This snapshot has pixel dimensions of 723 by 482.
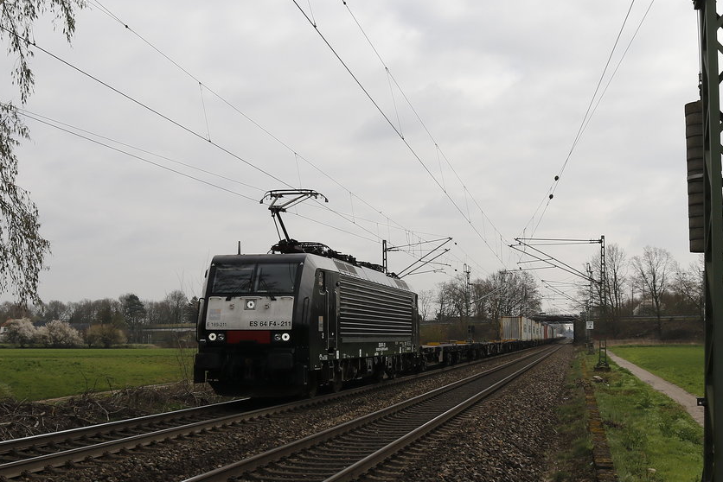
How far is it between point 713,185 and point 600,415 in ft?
32.0

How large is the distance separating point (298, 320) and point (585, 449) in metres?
6.64

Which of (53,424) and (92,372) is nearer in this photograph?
(53,424)

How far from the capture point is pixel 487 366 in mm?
35358

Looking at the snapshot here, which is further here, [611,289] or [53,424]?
[611,289]

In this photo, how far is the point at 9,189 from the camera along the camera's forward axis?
13.1 m

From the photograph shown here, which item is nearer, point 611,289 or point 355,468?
point 355,468

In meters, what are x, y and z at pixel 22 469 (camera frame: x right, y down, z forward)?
(-3.56, 2.41, 7.96)

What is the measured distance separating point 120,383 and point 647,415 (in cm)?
1662

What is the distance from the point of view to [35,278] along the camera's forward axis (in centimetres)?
1312

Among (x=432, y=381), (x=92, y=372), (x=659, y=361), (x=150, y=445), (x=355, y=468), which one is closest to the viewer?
(x=355, y=468)

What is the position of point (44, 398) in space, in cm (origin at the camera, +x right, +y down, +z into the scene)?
(-768, 383, 1831)

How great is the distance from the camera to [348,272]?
18199 mm

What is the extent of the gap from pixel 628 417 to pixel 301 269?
23.5ft

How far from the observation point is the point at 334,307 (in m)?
16.6

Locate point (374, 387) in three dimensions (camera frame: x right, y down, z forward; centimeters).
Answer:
(38, 402, 2020)

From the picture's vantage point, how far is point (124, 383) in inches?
961

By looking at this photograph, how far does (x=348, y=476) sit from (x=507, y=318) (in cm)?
4875

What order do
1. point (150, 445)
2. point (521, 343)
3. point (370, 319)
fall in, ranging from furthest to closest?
point (521, 343), point (370, 319), point (150, 445)

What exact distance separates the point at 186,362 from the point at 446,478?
13910 millimetres

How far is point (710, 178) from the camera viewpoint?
16.6 feet

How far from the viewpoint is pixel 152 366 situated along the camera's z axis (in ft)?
112

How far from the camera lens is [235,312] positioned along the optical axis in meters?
15.2
